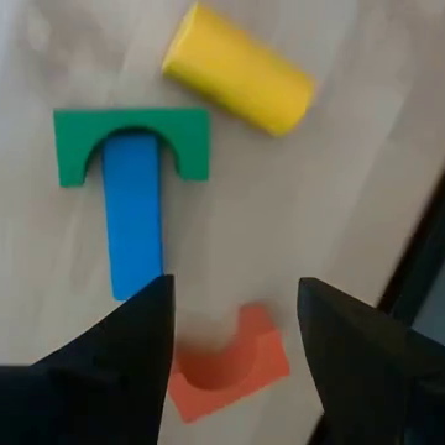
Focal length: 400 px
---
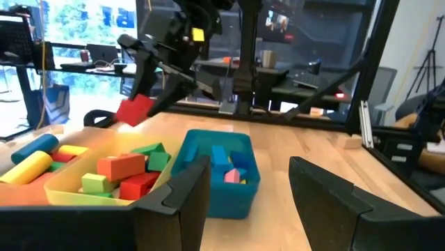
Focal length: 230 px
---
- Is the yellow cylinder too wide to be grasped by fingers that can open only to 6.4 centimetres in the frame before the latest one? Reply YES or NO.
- NO.
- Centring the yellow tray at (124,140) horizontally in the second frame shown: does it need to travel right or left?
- Right.
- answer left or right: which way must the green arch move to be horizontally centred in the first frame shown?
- Right.
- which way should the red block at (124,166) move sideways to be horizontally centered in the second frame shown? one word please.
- Right.
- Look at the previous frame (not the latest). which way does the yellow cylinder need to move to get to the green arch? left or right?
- Left.
